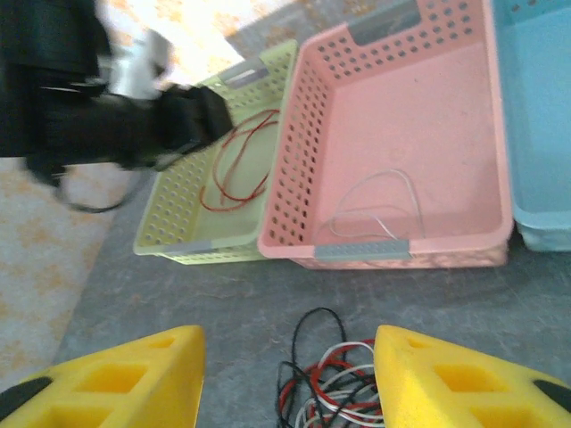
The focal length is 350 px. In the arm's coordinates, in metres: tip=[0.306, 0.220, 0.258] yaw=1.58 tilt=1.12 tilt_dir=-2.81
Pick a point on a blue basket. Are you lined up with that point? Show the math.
Blue basket: at (533, 27)
Going straight down, the gripper lands at: (464, 400)
Gap right in the picture ≈ 0.159 m
Gap up in the picture ≈ 0.343 m
Picture right, in the arm's axes = (cos(yaw), sin(yaw)) = (cos(1.58), sin(1.58)) = (-0.009, 1.000)
Picture up, in the arm's axes = (-sin(yaw), cos(yaw)) = (-1.000, -0.009)
Move = gap right × picture right + gap up × picture up = 0.159 × (-0.009, 1.000) + 0.343 × (-1.000, -0.009) = (-0.344, 0.156) m
Goal = tip + move = (0.306, 0.220) + (-0.344, 0.156) = (-0.038, 0.376) m
Distance to move = √((-0.344)² + 0.156²) = 0.378 m
Lined up (within 0.02 m)? 0.378 ≥ 0.02, so no
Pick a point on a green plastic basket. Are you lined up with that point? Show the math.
Green plastic basket: at (179, 231)
Going straight down, the gripper lands at: (464, 400)
Gap right in the picture ≈ -0.319 m
Gap up in the picture ≈ 0.226 m
Picture right, in the arm's axes = (cos(yaw), sin(yaw)) = (cos(1.58), sin(1.58)) = (-0.009, 1.000)
Picture up, in the arm's axes = (-sin(yaw), cos(yaw)) = (-1.000, -0.009)
Move = gap right × picture right + gap up × picture up = -0.319 × (-0.009, 1.000) + 0.226 × (-1.000, -0.009) = (-0.223, -0.321) m
Goal = tip + move = (0.306, 0.220) + (-0.223, -0.321) = (0.083, -0.101) m
Distance to move = √((-0.223)² + (-0.321)²) = 0.391 m
Lined up (within 0.02 m)? 0.391 ≥ 0.02, so no
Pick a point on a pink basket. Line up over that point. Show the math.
Pink basket: at (395, 88)
Going straight down, the gripper lands at: (464, 400)
Gap right in the picture ≈ 0.009 m, ignoring height (the point only appears left of the landing spot because of the viewpoint)
Gap up in the picture ≈ 0.341 m
Picture right, in the arm's axes = (cos(yaw), sin(yaw)) = (cos(1.58), sin(1.58)) = (-0.009, 1.000)
Picture up, in the arm's axes = (-sin(yaw), cos(yaw)) = (-1.000, -0.009)
Move = gap right × picture right + gap up × picture up = 0.009 × (-0.009, 1.000) + 0.341 × (-1.000, -0.009) = (-0.341, 0.006) m
Goal = tip + move = (0.306, 0.220) + (-0.341, 0.006) = (-0.035, 0.226) m
Distance to move = √((-0.341)² + 0.006²) = 0.341 m
Already lined up (within 0.02 m)? 0.341 ≥ 0.02, so no
